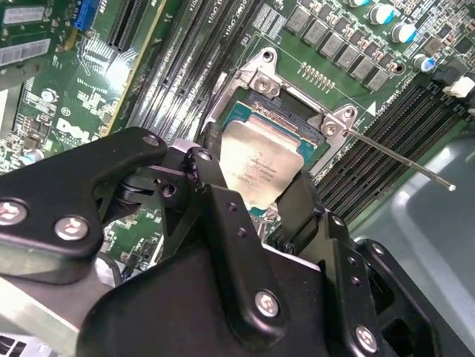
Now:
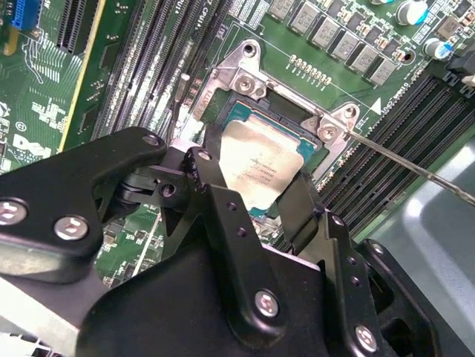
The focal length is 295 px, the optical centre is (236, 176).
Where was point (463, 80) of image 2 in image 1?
[443, 90]
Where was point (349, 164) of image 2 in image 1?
[347, 158]
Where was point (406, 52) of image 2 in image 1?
[398, 64]
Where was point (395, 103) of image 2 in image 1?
[387, 107]
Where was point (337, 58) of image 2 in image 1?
[340, 66]
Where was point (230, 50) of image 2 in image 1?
[251, 55]
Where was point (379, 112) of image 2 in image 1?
[374, 114]
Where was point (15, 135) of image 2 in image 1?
[60, 119]
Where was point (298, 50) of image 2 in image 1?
[308, 58]
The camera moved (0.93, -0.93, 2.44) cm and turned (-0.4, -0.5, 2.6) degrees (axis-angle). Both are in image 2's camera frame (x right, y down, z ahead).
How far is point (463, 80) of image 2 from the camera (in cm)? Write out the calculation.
In image 1: (443, 90)
Lens distortion: small
With the camera's turn undone = (443, 90) rotated by (0.4, 0.5, -2.6) degrees = (443, 78)
Parallax in x = 443 − 463 = -20 px
Pixels from centre = 443 − 236 = 207 px
Depth = (focal length × move right − pixels from centre × move ahead) ÷ parallax = (295 × 0.93 − 207 × 2.44) ÷ (-20) = (274.35 − 505.08) ÷ (-20) = -230.73 ÷ (-20) = 11.5 cm
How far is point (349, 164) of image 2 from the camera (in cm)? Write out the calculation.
In image 1: (347, 158)
Lens distortion: small
With the camera's turn undone = (347, 158) rotated by (0.4, 0.5, -2.6) degrees = (349, 151)
Parallax in y = 151 − 164 = -13 px
Pixels from centre = 151 − 176 = -25 px
Depth = (focal length × move down − pixels from centre × move ahead) ÷ parallax = (295 × (-0.93) − (-25) × 2.44) ÷ (-13) = (-274.35 − (-61)) ÷ (-13) = -213.35 ÷ (-13) = 16.4 cm
